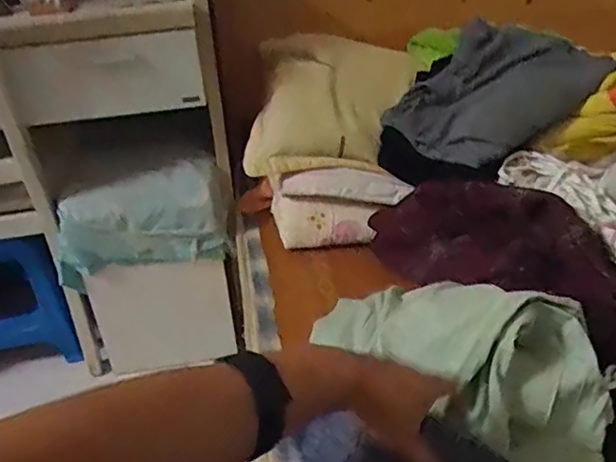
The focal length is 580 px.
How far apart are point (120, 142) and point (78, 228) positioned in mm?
190

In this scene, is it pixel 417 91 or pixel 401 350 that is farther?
pixel 417 91

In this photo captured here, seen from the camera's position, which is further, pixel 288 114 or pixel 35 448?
pixel 288 114

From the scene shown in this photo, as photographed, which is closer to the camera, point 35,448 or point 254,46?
point 35,448

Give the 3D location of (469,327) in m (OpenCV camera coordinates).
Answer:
(0.186, 0.111, 0.672)

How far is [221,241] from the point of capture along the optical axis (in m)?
1.14

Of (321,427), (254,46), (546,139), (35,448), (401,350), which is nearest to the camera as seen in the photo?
(35,448)

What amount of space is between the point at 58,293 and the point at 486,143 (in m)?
0.88

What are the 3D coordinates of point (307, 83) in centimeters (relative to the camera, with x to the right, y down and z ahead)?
(-0.2, -27.3, 106.8)

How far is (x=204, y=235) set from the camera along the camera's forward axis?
3.668 ft

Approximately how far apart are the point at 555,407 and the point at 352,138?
1.846 feet

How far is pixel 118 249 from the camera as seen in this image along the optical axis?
3.530ft

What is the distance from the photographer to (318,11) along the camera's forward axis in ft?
4.65

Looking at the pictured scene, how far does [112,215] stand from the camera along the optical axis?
1.05 meters

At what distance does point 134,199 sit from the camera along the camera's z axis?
105.4 cm

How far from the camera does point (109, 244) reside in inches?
41.83

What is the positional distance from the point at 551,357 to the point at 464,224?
0.981ft

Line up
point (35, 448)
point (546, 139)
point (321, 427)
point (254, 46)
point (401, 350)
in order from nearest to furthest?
1. point (35, 448)
2. point (321, 427)
3. point (401, 350)
4. point (546, 139)
5. point (254, 46)

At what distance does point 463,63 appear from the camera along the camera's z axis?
42.80 inches

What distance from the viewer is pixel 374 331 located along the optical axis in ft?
2.45

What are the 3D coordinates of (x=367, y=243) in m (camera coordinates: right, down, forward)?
(0.109, 0.023, 1.076)

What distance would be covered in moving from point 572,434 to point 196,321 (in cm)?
77.5

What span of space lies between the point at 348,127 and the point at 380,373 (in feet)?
2.20
